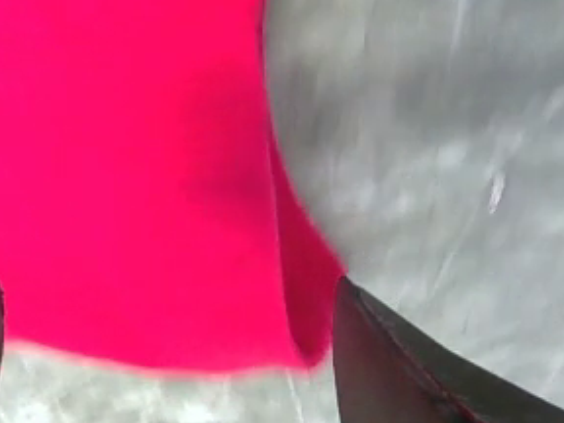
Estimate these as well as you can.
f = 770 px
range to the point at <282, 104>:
9.0 inches
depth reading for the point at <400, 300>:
10.1 inches
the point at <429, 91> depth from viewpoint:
9.2 inches
